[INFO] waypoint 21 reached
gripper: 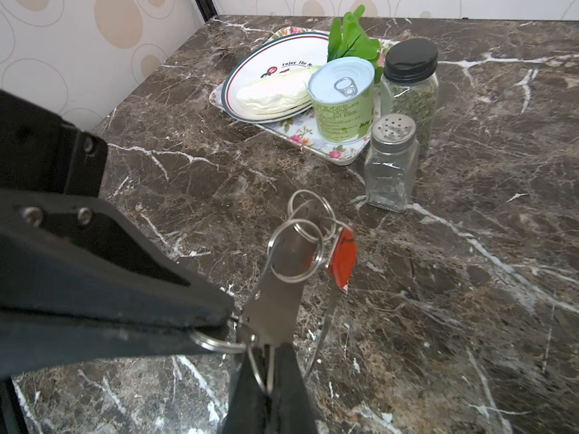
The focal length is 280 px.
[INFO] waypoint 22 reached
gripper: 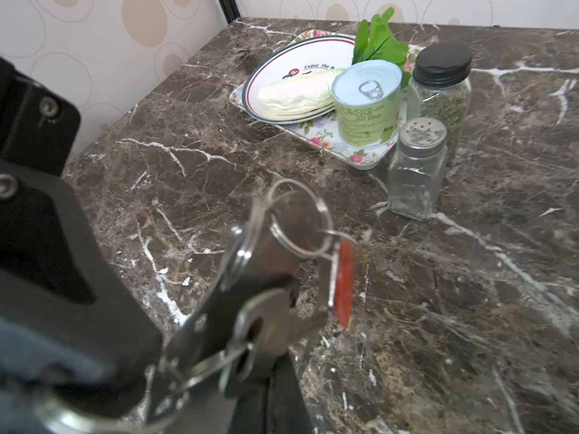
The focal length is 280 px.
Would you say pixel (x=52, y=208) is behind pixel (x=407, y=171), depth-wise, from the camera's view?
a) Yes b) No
b) No
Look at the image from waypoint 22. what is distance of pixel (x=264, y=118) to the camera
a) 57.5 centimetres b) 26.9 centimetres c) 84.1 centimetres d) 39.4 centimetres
d) 39.4 centimetres
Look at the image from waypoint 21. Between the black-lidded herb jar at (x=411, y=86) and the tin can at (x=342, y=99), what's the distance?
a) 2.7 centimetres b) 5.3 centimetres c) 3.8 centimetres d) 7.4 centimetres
d) 7.4 centimetres
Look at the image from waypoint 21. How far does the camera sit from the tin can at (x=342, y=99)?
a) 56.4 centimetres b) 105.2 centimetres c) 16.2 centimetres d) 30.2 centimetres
d) 30.2 centimetres
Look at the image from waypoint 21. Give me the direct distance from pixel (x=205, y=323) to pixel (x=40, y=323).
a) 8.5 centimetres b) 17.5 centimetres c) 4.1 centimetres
c) 4.1 centimetres
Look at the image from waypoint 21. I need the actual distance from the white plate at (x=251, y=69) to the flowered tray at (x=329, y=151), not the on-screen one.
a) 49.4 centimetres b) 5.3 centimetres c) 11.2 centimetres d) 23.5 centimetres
d) 23.5 centimetres
